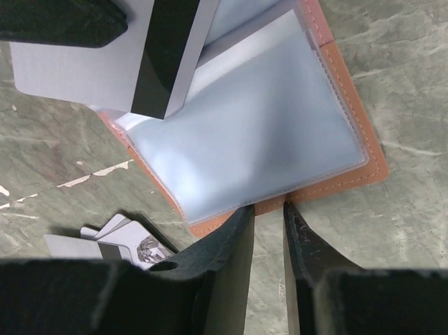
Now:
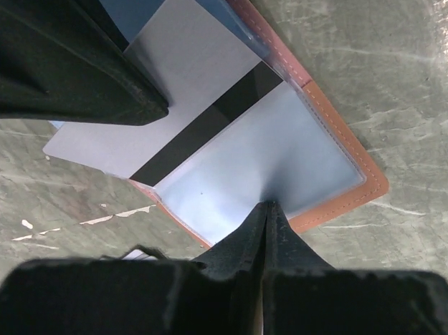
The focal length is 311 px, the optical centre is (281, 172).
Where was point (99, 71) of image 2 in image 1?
out of view
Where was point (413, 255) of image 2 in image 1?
[429, 209]
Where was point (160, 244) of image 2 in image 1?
[144, 207]
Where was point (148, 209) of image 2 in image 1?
[126, 165]
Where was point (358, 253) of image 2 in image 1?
[364, 208]
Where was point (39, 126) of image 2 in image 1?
[0, 68]
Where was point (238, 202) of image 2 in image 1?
[222, 146]
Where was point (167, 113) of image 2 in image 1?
[125, 27]
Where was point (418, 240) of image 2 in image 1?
[434, 188]
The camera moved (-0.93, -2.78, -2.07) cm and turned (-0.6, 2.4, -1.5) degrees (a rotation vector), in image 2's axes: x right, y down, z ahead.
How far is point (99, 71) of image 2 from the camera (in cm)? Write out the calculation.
In image 1: out of view, so can't triangulate
Depth ≈ 8.8 cm
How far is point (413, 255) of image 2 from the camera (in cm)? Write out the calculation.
In image 1: (429, 209)
Lens distortion: small
With the camera's turn undone = (429, 209) rotated by (0.6, -2.4, 1.5) degrees = (412, 209)
Shift in y = 209 − 255 = -46 px
Pixels from centre = 209 − 172 = 37 px
Depth = (focal length × move down − pixels from centre × move ahead) ÷ shift = (311 × (-2.78) − 37 × (-2.07)) ÷ (-46) = (-864.58 − (-76.59)) ÷ (-46) = -787.99 ÷ (-46) = 17.1 cm
